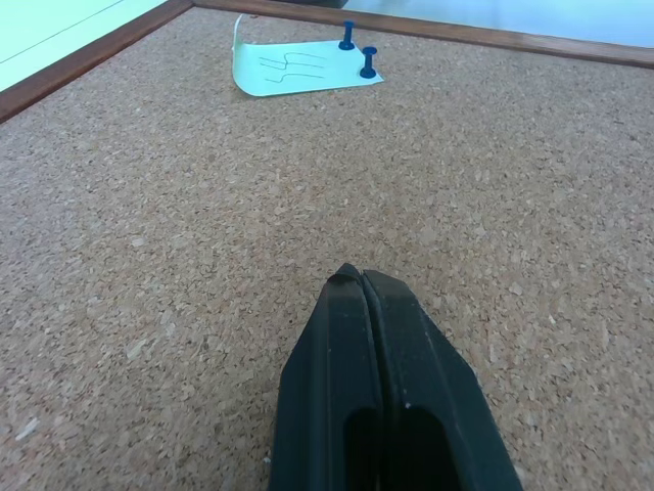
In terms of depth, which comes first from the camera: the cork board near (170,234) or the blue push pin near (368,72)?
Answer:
The cork board
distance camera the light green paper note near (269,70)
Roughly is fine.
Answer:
7 inches
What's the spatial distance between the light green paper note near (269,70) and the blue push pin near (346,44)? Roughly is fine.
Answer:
2 inches
